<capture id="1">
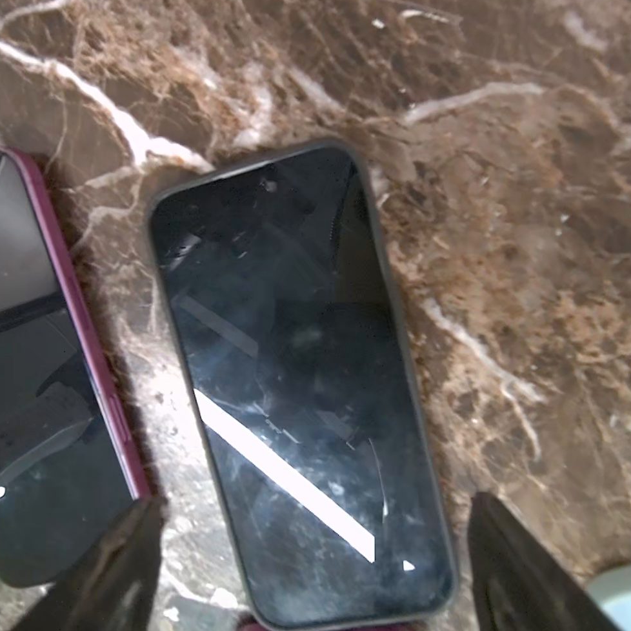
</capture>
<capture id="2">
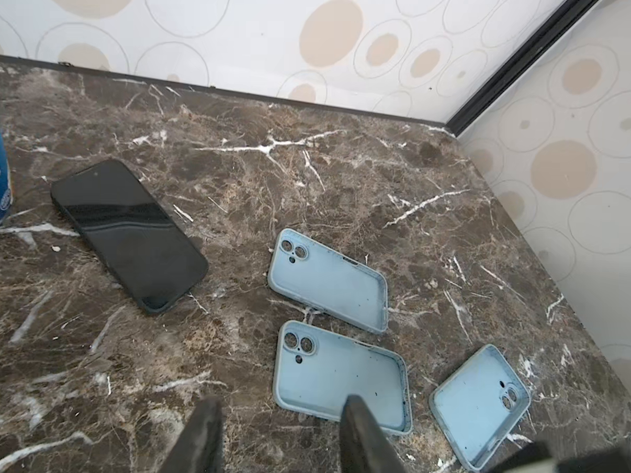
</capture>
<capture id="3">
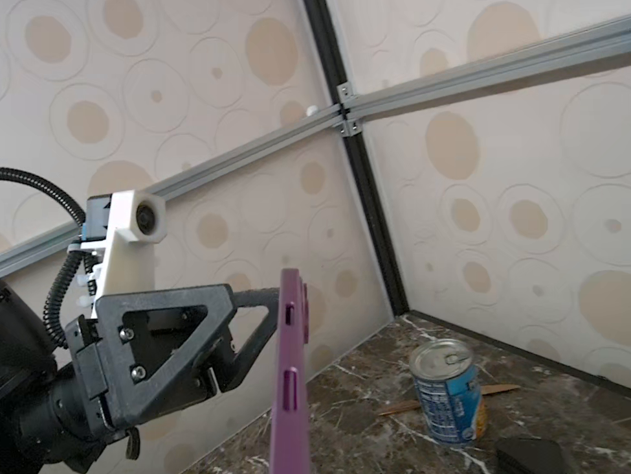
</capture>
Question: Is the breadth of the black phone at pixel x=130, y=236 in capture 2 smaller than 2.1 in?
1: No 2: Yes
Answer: 1

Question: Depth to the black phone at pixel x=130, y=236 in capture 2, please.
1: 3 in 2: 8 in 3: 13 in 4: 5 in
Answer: 3

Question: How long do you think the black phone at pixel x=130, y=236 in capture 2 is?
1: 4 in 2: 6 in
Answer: 2

